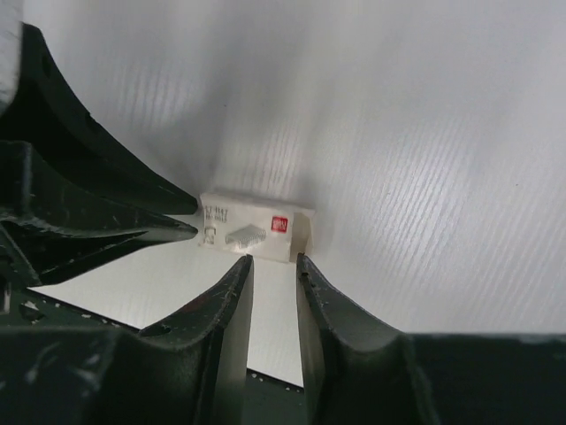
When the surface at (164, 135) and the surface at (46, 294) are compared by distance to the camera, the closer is the surface at (164, 135).
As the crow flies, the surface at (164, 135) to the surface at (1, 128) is 9.5cm.
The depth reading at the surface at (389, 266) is 19.8cm.
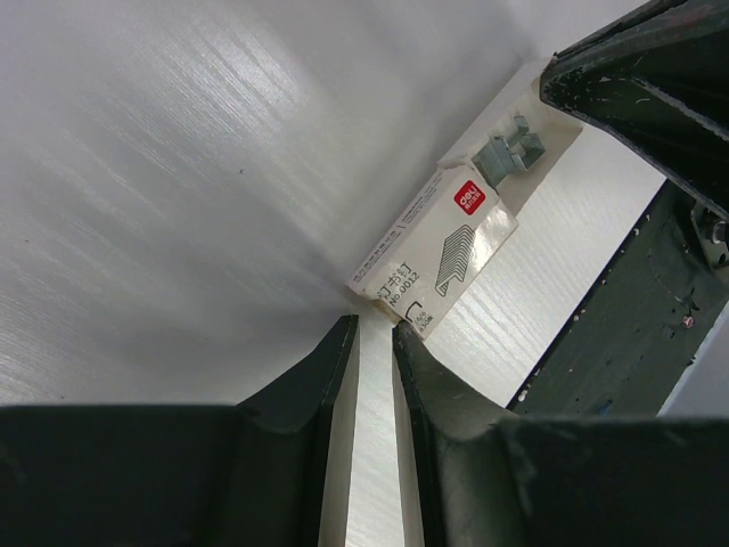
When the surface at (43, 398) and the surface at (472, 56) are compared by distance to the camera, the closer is the surface at (43, 398).
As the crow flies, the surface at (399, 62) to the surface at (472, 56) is 3.0cm.
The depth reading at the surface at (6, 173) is 9.8cm.
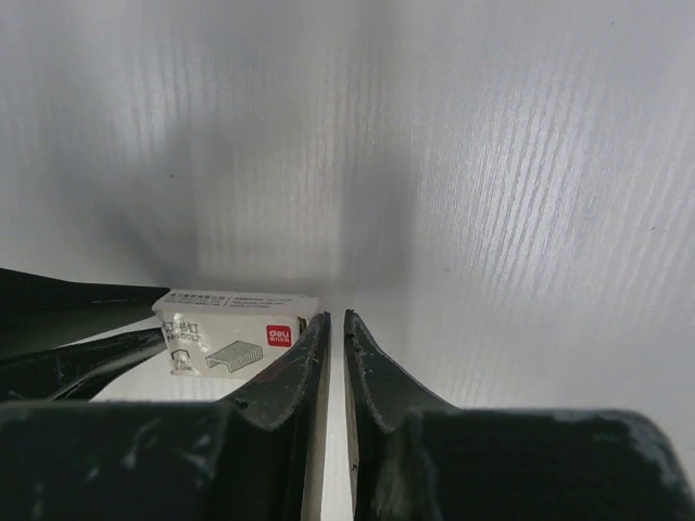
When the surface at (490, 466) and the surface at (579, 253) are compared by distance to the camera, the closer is the surface at (490, 466).
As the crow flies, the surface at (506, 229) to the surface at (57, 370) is 14.1cm.
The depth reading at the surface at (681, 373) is 14.7cm.
